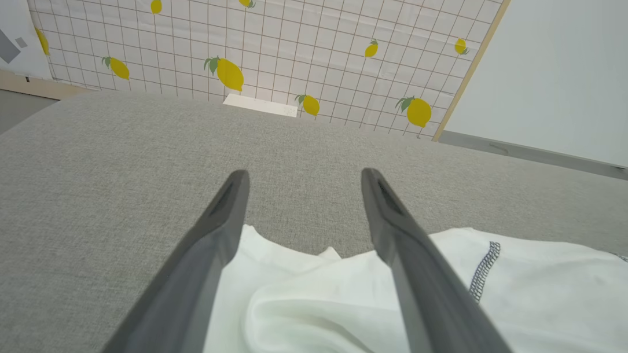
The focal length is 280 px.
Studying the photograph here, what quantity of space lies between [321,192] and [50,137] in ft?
0.856

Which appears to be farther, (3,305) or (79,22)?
(79,22)

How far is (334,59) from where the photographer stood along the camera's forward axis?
76.3cm

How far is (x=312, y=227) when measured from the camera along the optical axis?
0.215 m

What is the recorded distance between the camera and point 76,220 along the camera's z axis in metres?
0.178

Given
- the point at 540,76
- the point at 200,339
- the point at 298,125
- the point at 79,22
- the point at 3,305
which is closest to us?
the point at 200,339

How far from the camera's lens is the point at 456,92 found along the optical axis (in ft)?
2.709

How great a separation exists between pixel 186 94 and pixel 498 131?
112.7 centimetres

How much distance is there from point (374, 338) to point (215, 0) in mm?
785

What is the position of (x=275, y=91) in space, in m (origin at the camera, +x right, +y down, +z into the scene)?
(-0.117, -0.255, 0.819)

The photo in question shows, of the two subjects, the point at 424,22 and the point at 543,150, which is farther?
the point at 543,150

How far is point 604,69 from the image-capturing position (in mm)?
951

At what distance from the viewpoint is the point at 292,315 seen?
156 millimetres

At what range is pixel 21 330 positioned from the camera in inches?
4.92

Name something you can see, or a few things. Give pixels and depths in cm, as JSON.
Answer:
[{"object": "lemon-print grid wall", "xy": [271, 29], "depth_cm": 71.0}, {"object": "pale panel", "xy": [578, 53], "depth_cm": 91.5}]

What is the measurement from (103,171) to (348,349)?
223 mm

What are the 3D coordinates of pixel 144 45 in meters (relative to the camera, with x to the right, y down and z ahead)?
(-0.471, -0.366, 0.723)

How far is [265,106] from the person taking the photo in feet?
2.683
